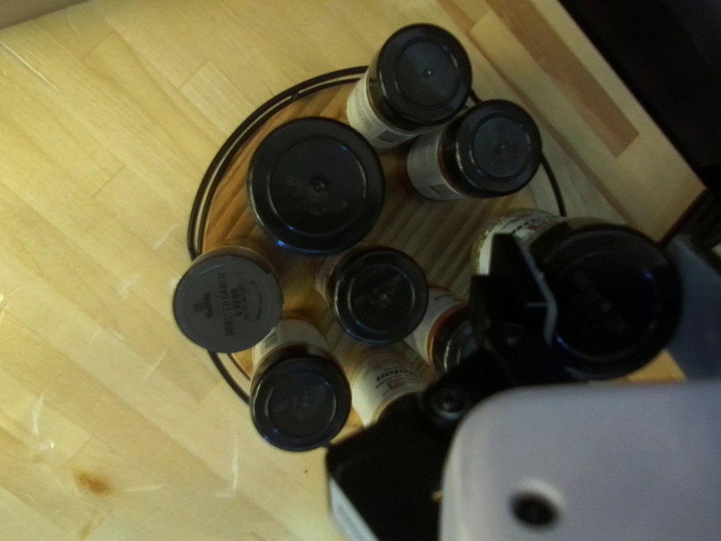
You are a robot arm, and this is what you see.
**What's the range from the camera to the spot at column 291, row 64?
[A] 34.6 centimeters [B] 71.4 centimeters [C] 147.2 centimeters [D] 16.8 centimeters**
[A]

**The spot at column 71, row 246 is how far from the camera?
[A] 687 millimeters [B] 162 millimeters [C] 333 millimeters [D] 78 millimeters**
[C]

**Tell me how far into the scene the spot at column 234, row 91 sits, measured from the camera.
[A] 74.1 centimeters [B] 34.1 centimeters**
[B]

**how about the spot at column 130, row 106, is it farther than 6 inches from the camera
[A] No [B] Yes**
[B]

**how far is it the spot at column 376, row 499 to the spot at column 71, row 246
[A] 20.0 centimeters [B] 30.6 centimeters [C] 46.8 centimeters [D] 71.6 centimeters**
[B]

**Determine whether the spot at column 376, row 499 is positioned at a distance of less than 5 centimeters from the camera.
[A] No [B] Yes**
[A]

